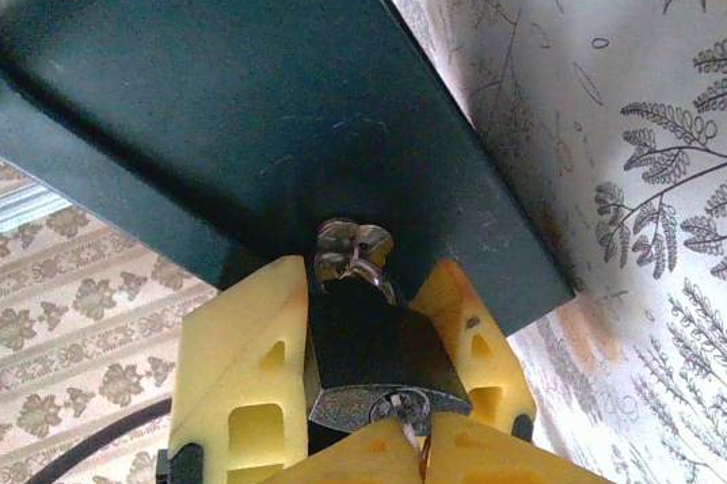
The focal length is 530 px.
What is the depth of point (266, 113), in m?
0.102
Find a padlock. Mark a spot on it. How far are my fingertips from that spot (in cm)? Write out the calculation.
Where the fingertips would meet: at (423, 442), depth ~ 9.3 cm
Padlock: at (377, 364), depth ~ 10.0 cm
Ahead = object depth - fingertip depth = 10.0 - 9.3 = 0.7 cm
Right of the fingertips ~ -0.8 cm
Down from the fingertips ~ -1.2 cm
Distance = sqrt(ahead**2 + right**2 + down**2) = sqrt(0.7**2 + (-0.8)**2 + (-1.2)**2) = 1.6 cm
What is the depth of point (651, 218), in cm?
11.0
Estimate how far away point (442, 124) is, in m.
0.117
